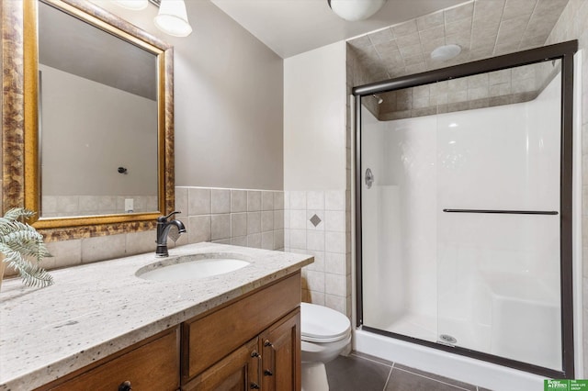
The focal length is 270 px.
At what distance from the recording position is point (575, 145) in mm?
1415

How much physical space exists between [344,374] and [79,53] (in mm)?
2115

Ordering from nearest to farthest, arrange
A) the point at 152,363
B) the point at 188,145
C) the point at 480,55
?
the point at 152,363 → the point at 188,145 → the point at 480,55

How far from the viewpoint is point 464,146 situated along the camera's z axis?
212cm

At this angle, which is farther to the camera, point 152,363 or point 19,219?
point 19,219

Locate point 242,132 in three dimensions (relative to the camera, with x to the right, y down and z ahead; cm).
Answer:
(-34, -41, 174)

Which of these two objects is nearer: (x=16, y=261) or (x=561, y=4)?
(x=16, y=261)

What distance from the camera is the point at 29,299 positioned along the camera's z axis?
0.63 m

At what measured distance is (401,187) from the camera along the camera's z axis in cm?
240

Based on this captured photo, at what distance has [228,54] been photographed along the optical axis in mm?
1651

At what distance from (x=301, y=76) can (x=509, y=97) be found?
164 cm

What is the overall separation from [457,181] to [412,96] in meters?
0.87

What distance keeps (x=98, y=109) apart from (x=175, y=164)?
373 mm

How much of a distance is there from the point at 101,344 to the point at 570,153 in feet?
6.96

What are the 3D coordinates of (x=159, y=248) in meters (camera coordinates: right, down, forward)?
(-0.57, 0.22, 1.12)

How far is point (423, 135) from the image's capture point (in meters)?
2.33

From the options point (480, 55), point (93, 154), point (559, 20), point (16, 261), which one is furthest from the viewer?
point (480, 55)

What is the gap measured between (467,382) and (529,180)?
137 cm

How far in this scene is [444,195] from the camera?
223 centimetres

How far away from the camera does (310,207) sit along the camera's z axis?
2.04 m

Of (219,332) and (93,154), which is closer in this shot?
(219,332)

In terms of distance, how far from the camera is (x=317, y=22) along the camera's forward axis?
5.64 ft

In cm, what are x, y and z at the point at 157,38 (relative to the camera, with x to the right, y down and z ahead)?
(-64, -74, 125)
